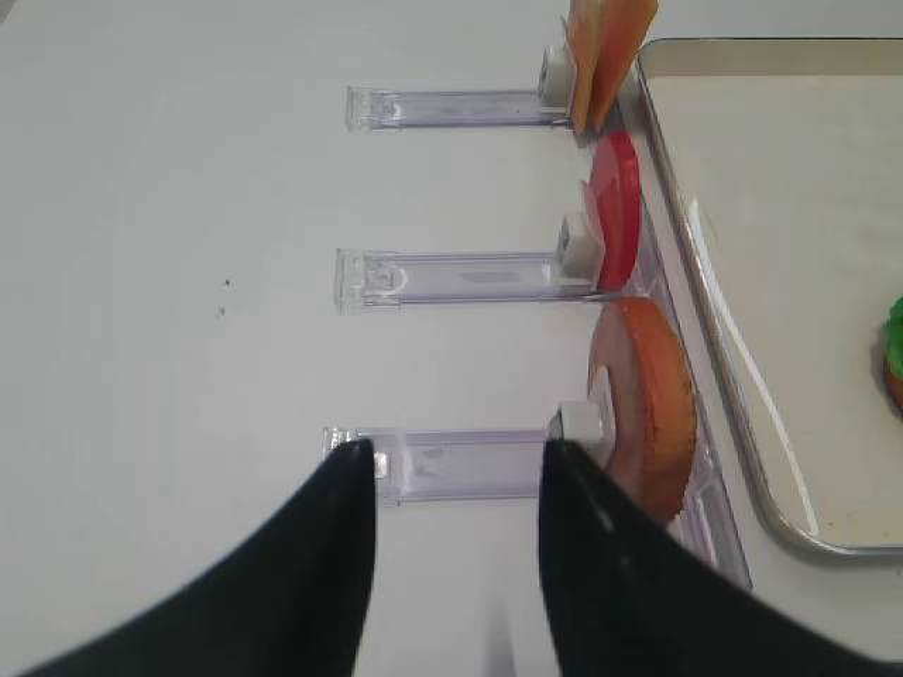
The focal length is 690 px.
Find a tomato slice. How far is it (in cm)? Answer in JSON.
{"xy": [615, 191], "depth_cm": 34.0}
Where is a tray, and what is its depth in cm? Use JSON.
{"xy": [776, 134], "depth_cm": 46.8}
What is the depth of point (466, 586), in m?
0.299
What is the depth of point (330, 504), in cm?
9.2
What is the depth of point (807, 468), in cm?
33.3
